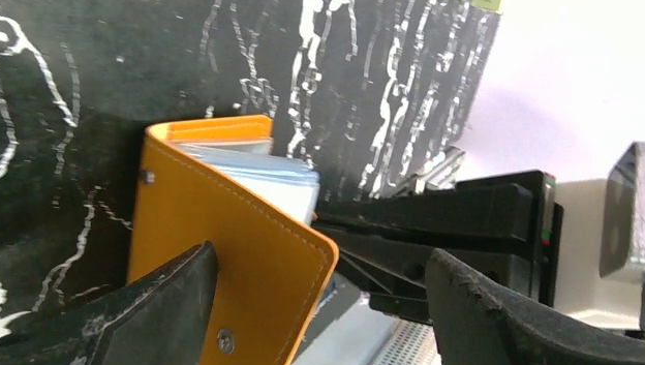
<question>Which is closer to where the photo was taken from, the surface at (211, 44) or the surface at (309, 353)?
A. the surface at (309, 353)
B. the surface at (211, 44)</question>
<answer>B. the surface at (211, 44)</answer>
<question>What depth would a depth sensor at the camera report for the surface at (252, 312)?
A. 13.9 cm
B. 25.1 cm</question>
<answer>A. 13.9 cm</answer>
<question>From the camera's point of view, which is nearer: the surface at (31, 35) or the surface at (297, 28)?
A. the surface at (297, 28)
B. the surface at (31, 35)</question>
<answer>B. the surface at (31, 35)</answer>
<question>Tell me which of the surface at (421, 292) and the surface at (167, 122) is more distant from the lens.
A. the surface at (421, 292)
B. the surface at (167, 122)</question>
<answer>A. the surface at (421, 292)</answer>
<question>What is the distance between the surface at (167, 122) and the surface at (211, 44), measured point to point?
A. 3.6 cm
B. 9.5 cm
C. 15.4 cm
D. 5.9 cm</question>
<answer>A. 3.6 cm</answer>
